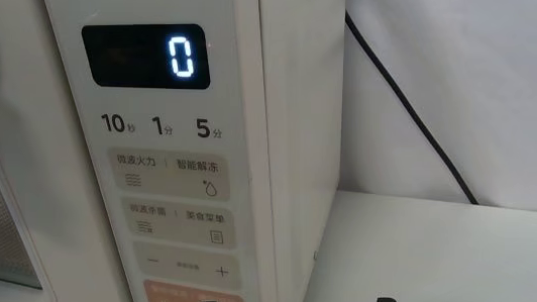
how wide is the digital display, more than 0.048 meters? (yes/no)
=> No
